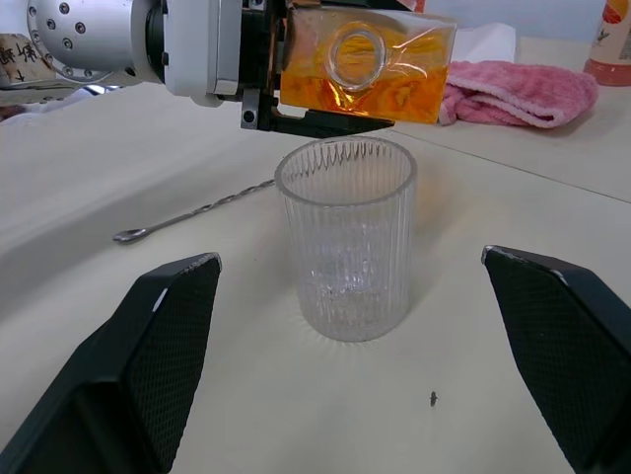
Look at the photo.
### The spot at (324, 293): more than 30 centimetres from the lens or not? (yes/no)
No.

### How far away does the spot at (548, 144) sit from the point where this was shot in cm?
36.3 centimetres.

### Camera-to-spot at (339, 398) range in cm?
19.3 centimetres.

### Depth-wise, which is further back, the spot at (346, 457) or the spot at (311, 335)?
The spot at (311, 335).

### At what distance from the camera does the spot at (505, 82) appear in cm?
39.0 centimetres.

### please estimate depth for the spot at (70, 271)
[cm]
28.3 centimetres.

